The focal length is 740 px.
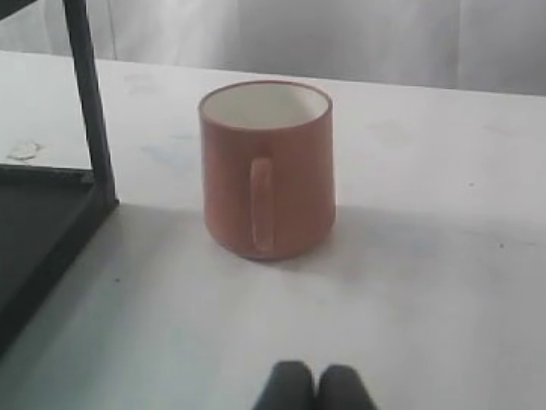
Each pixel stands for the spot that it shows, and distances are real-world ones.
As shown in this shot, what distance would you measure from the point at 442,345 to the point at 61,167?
34.4cm

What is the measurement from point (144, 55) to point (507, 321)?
0.634 m

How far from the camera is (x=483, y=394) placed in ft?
1.181

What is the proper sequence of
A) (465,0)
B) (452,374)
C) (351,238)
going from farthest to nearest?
(465,0) > (351,238) > (452,374)

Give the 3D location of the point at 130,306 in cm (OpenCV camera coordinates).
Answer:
(-8.2, 5.8, 43.4)

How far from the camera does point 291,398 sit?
0.101 m

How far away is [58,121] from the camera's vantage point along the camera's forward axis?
2.219 feet

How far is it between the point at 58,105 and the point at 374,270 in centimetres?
38.9

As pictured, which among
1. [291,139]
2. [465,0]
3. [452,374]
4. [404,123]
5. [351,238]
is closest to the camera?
[452,374]

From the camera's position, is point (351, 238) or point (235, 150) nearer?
point (235, 150)

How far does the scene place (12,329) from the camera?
407mm

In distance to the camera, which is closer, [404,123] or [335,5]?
[404,123]

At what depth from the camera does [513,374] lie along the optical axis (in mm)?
371

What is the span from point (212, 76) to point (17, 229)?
336mm

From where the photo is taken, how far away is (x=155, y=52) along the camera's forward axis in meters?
0.910

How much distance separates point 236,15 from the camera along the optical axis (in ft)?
2.769

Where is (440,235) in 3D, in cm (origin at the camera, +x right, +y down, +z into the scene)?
(11.2, 2.0, 49.0)

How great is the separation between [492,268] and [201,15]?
20.67 inches

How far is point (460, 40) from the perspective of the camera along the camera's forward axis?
2.599ft

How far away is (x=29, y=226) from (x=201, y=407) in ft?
0.654

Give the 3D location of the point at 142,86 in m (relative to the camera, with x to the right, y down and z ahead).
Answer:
(-0.129, -0.117, 0.752)

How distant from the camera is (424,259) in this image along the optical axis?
46.6 cm
